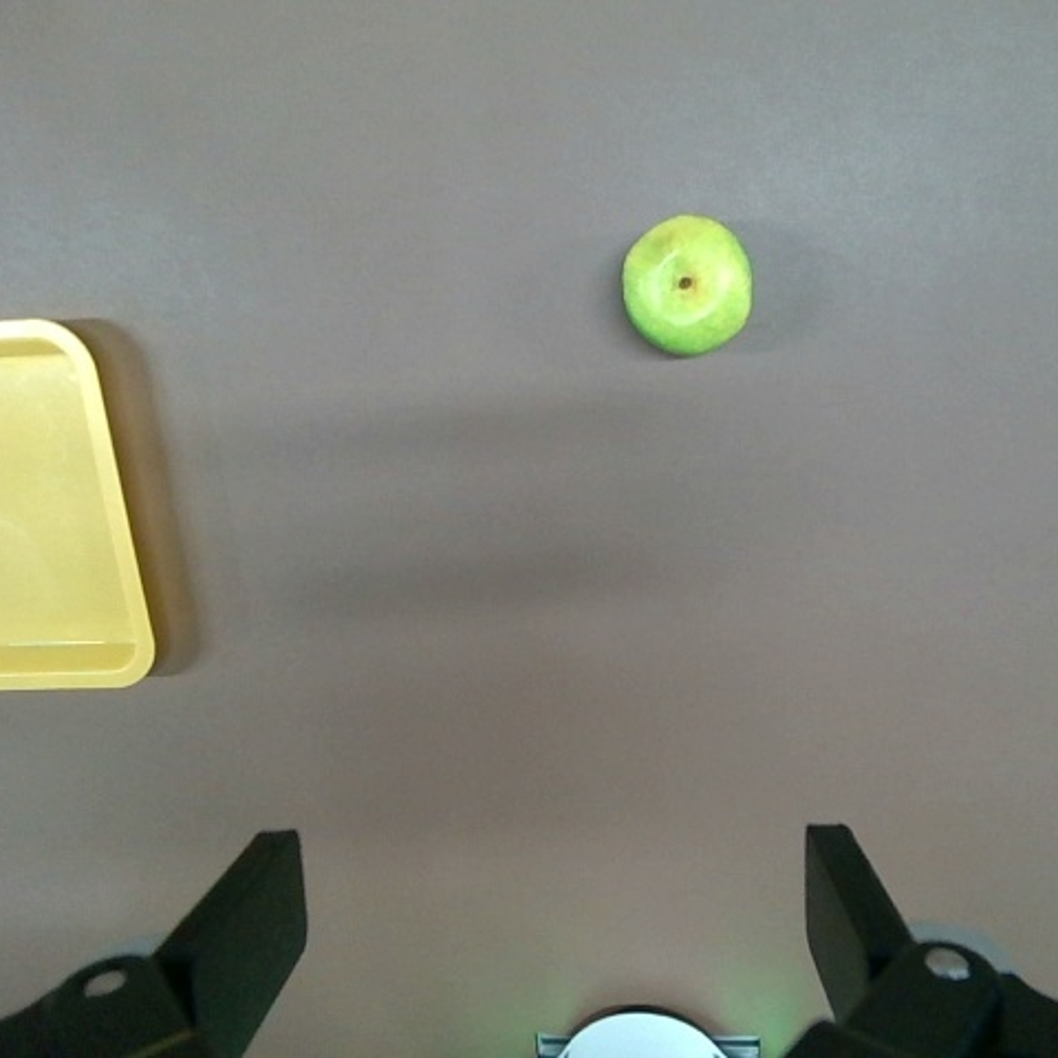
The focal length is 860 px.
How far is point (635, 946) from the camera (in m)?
0.69
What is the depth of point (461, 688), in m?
0.63
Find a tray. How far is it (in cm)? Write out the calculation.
Pixel: (20, 578)
Opposite edges: (21, 322), (27, 688)
Size in the image = √((27 - 21)² + (688 - 322)²) = 366 px
True size ≈ 26.5 cm
Distance = focal length · true size / size in the image = 860 · 26.5 / 366 = 62.3 cm
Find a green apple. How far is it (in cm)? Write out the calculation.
Pixel: (686, 276)
Opposite edges: (641, 238), (734, 331)
Size in the image = √((734 - 641)² + (331 - 238)²) = 132 px
True size ≈ 7.5 cm
Distance = focal length · true size / size in the image = 860 · 7.5 / 132 = 48.9 cm
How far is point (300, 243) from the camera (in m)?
0.55
